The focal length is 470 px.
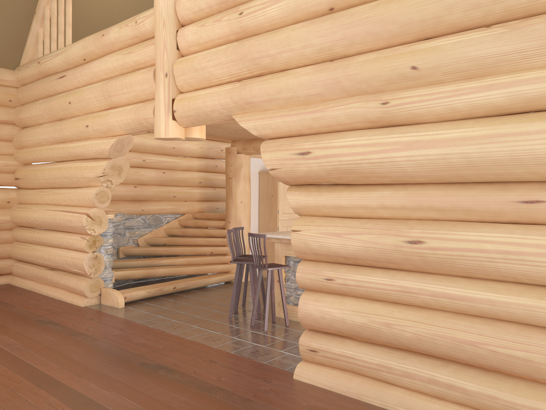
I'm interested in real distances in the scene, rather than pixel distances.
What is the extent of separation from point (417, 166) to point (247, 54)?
2.43m

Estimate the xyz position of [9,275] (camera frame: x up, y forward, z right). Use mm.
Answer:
(-1469, 9831, -5482)

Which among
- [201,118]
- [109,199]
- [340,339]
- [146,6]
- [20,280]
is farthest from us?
[146,6]

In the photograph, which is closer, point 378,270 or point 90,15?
point 378,270

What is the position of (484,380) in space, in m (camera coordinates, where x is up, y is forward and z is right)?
(-1.36, 3.67, 1.64)

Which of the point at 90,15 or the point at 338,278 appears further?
the point at 90,15

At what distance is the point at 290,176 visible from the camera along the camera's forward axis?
4.89m

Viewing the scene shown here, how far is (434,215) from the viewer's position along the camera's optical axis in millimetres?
4018

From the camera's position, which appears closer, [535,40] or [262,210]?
[535,40]

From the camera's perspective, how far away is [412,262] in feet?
13.2

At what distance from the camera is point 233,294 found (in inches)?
281

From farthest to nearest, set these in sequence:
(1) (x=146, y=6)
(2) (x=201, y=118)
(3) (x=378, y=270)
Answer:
(1) (x=146, y=6) > (2) (x=201, y=118) > (3) (x=378, y=270)

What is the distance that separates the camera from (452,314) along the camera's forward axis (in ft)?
12.7

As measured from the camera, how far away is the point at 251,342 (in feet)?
19.5

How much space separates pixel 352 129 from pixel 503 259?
5.95 feet

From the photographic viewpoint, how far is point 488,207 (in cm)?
369

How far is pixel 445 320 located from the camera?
3860 millimetres

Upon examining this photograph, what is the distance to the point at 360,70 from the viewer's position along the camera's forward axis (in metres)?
4.33

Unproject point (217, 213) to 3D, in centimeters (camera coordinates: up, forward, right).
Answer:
(-20, 1064, -124)

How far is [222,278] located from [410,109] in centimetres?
655

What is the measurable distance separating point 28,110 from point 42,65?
3.10 feet

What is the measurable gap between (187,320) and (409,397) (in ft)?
12.6

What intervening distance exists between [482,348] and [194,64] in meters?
4.46
